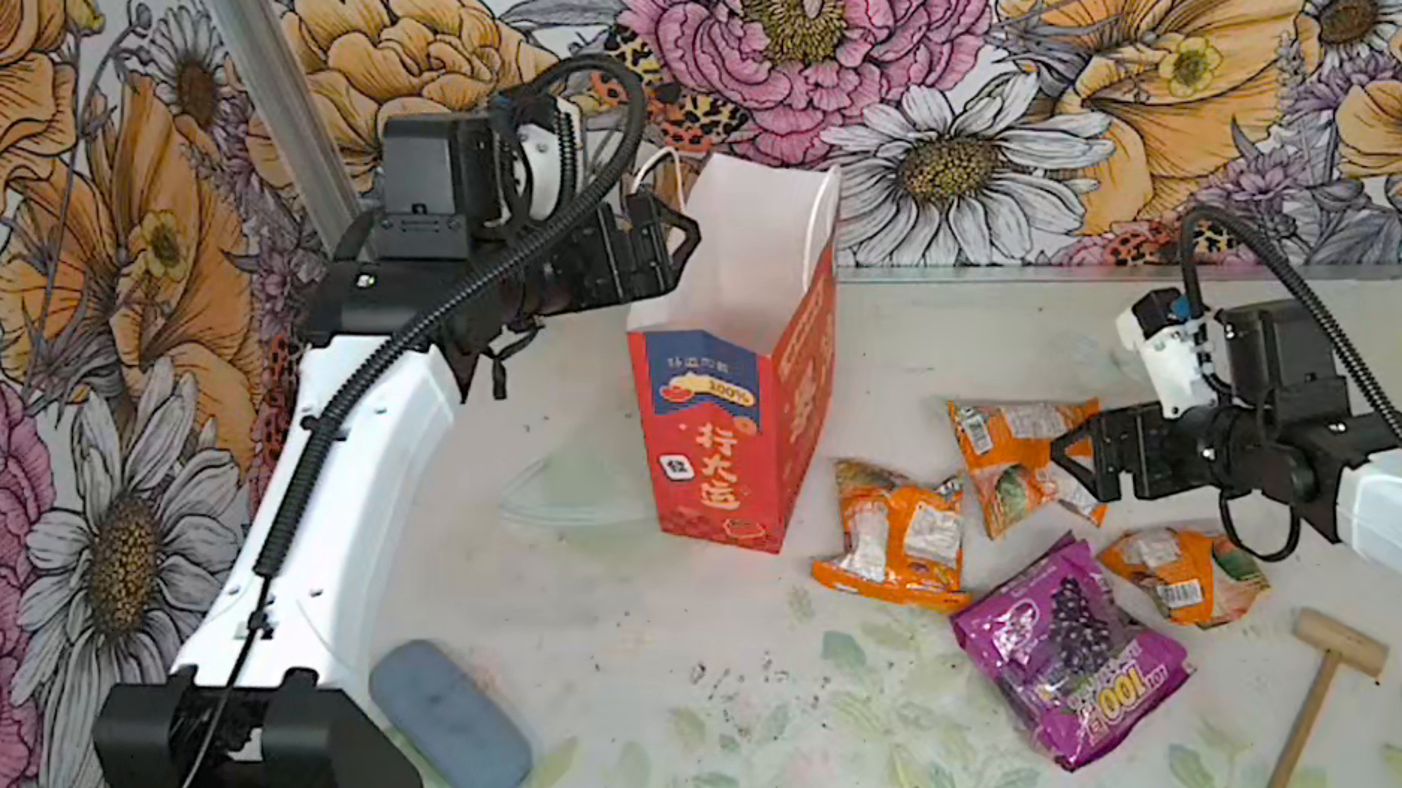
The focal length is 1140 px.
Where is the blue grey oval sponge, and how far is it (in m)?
(488, 758), 0.879 m
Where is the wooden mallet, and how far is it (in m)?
(1341, 643), 0.942 m
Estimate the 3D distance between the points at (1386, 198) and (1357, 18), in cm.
24.0
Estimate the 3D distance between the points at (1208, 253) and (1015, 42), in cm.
36.7
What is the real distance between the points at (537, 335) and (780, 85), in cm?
46.8
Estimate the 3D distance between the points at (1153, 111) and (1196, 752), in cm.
60.4
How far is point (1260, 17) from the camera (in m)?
1.046
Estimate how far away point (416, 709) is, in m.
0.897
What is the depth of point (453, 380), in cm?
57.5
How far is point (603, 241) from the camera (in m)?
0.708
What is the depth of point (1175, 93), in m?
1.102
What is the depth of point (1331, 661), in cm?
94.2
